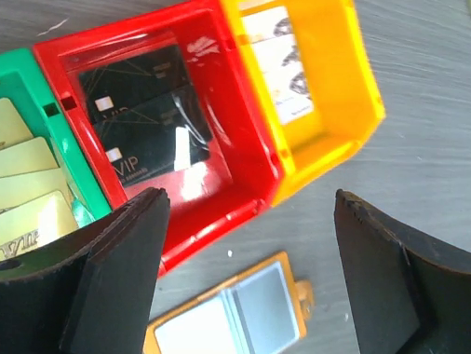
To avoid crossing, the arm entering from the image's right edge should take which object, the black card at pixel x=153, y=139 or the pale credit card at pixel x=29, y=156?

the black card

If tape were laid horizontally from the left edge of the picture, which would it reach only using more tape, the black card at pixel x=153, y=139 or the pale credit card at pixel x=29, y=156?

the black card

